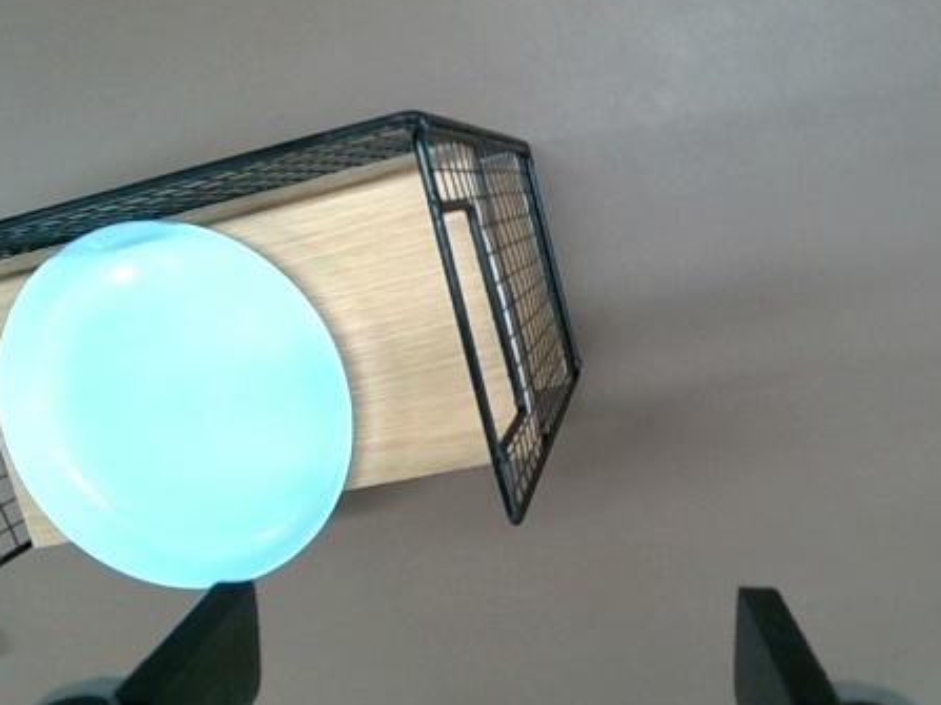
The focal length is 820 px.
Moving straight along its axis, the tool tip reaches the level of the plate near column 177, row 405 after 9.9 inches.
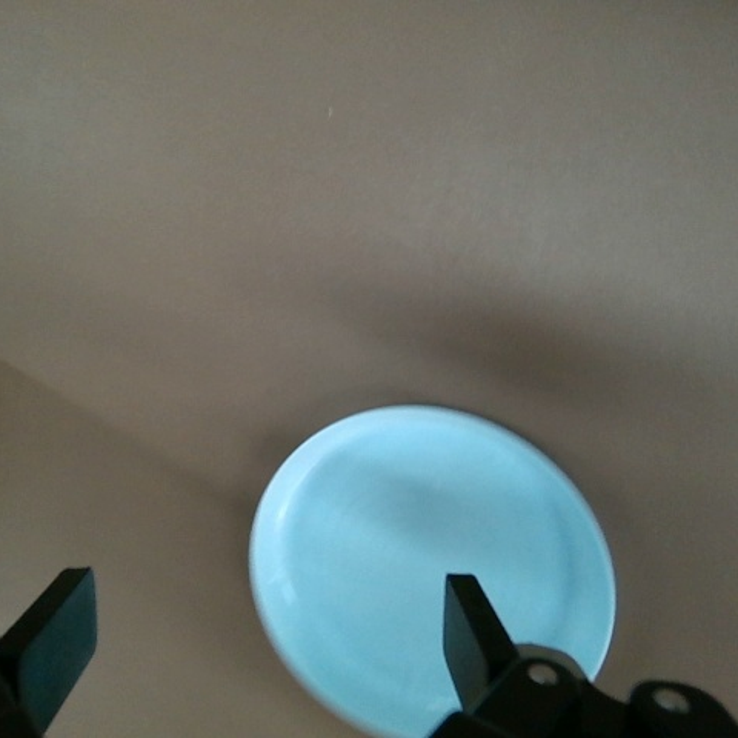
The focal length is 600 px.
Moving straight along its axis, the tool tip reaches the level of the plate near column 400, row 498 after 6.0 inches.
